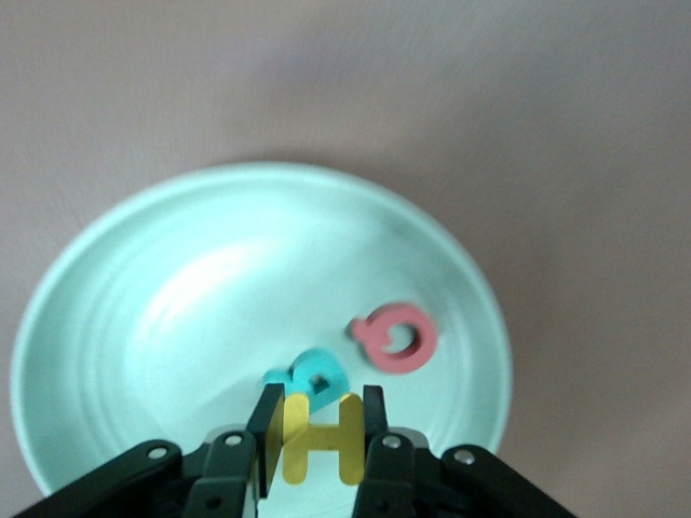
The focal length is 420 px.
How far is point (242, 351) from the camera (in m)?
0.19
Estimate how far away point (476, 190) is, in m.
0.18
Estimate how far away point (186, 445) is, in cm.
20.0
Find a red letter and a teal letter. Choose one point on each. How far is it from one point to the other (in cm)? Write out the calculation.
Red letter: pixel (395, 338), depth ≈ 19.3 cm
Teal letter: pixel (315, 376), depth ≈ 19.1 cm
Offset in the image plane ≈ 4.0 cm
Depth offset = 19.3 - 19.1 = 0.2 cm
Total distance = sqrt(offset in the image plane^2 + depth offset^2) = sqrt(4.0^2 + 0.2^2) = 4.0 cm
